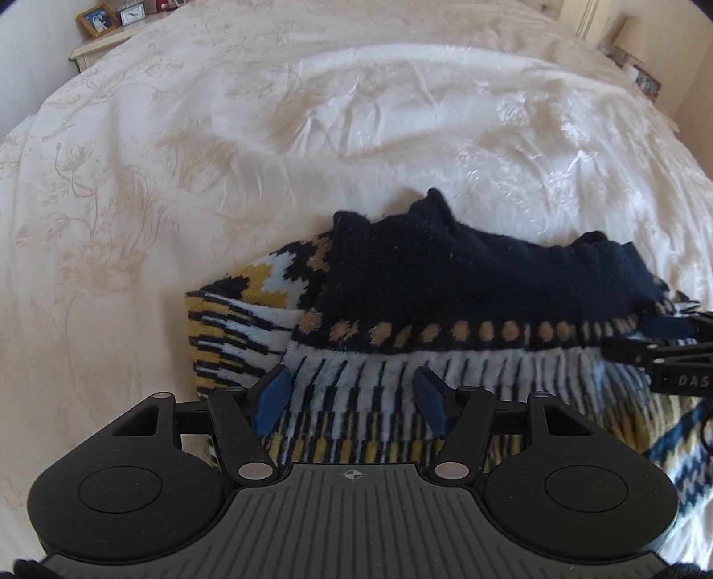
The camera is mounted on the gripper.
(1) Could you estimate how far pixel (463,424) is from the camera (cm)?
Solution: It's about 7.9 cm away.
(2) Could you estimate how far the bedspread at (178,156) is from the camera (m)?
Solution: Somewhere near 0.237 m.
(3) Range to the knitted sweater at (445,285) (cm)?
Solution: Roughly 18.0 cm from the viewpoint.
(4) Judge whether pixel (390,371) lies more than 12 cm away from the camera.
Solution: yes
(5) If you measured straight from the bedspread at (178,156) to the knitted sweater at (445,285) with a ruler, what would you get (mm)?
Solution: Roughly 239 mm in a straight line.
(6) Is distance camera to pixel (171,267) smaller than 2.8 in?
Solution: no
